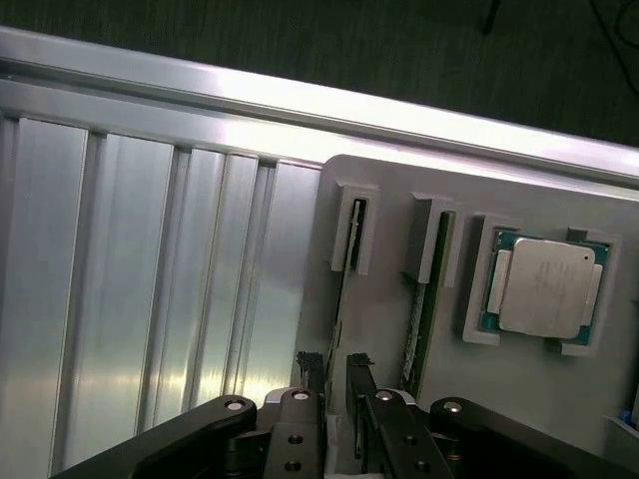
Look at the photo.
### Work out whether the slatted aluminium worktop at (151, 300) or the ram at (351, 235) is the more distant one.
slatted aluminium worktop

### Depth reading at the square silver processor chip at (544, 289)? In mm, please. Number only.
172

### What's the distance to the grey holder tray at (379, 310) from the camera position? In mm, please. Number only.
184

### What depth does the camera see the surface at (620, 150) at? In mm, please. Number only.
188

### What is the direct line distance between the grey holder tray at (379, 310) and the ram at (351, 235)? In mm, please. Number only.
46

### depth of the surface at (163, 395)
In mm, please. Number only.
192

